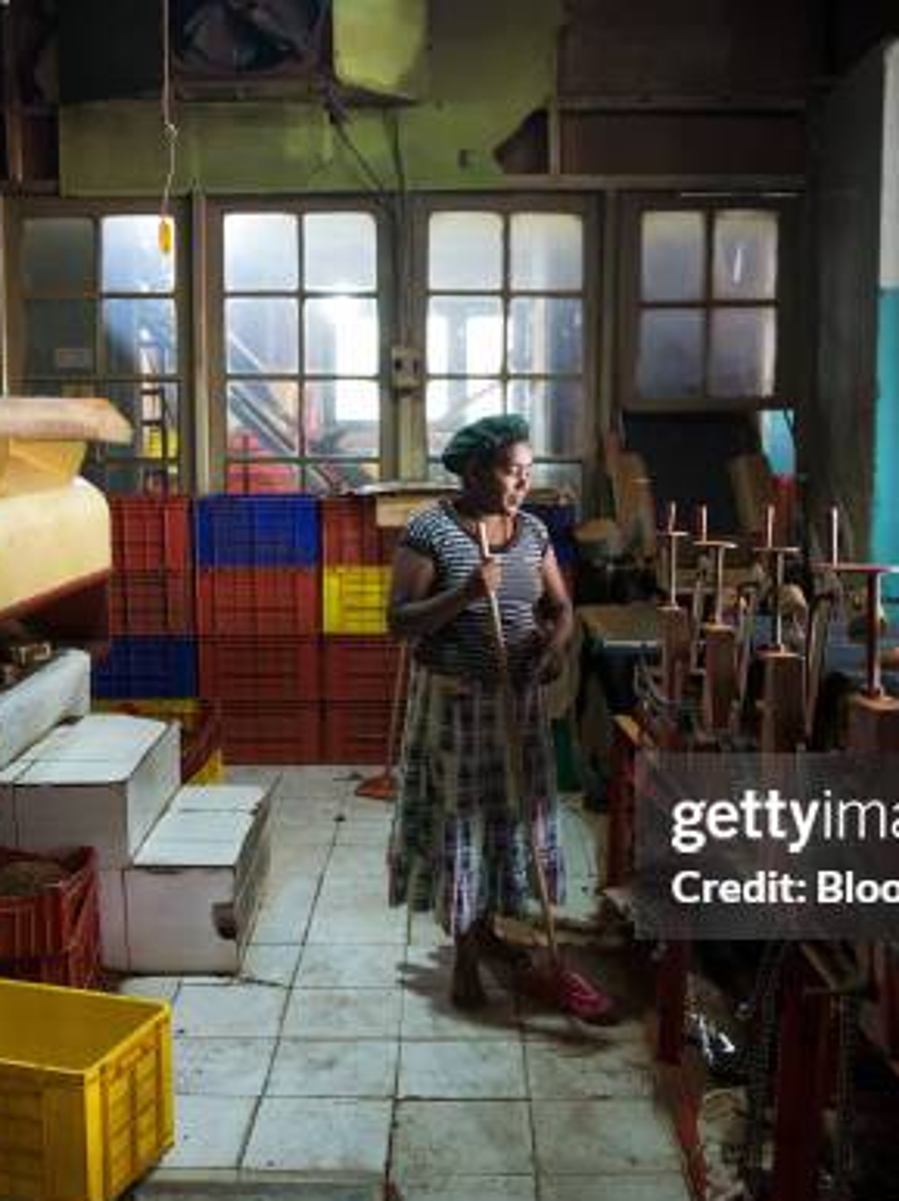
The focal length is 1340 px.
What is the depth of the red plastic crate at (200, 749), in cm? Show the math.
Opposite edges: (202, 705), (202, 783)
Actual size: about 35.2 cm
Size in pixels = 783 - 705 = 78 px
Depth = focal length * actual size / size in pixels = 1340 * 35.2 / 78 = 604.7 cm
